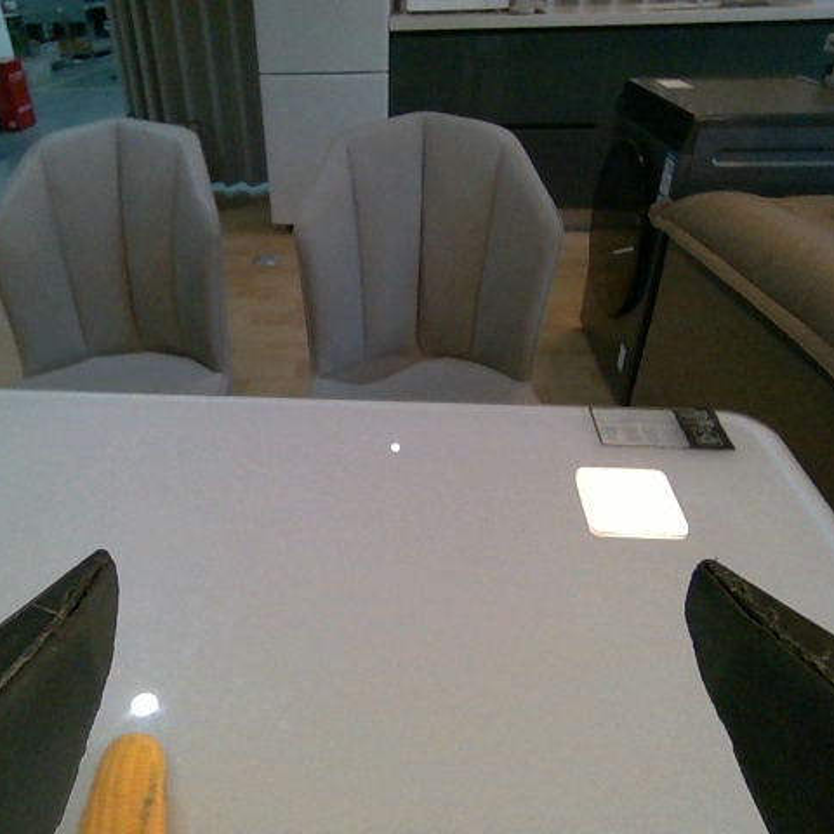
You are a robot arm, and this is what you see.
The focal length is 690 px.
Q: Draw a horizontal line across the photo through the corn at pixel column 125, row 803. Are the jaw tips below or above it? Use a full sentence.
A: In the photo, the jaw tips are above the corn at pixel column 125, row 803.
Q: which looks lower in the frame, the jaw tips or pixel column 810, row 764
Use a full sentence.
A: Pixel column 810, row 764 is lower in the frame.
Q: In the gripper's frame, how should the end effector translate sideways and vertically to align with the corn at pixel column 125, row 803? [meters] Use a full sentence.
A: To center the corn at pixel column 125, row 803 on the tool axis, the gripper moves 0.126 m to the left and 0.290 m down.
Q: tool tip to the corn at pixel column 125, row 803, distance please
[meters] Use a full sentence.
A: The distance separating the corn at pixel column 125, row 803 from the fingertips is 0.346 m.
